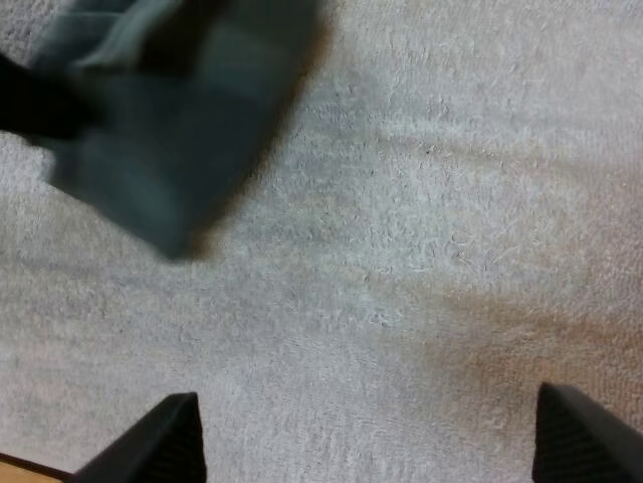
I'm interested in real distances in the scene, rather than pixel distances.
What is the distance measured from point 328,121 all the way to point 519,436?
17.6cm

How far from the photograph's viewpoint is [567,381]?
0.894ft

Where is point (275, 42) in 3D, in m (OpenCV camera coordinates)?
(-0.028, -0.109, 0.323)

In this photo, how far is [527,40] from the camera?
28.7cm

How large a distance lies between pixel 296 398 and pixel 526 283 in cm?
12.6

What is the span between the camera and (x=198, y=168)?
332 millimetres

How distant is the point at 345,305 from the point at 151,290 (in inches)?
4.40

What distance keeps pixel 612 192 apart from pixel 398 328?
4.47 inches

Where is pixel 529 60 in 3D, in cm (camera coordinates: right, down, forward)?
(9.3, -8.8, 28.6)

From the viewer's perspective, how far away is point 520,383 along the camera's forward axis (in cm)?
27.8

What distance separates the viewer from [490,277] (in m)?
0.284

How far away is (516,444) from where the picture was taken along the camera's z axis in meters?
0.277

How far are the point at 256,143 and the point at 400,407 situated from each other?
0.153 metres

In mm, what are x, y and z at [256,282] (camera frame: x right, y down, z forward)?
(-38, 16, 320)

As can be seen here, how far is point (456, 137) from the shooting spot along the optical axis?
11.55 inches

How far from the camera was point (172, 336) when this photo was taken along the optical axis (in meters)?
0.334

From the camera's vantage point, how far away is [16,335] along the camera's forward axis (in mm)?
366

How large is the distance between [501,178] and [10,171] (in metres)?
0.286
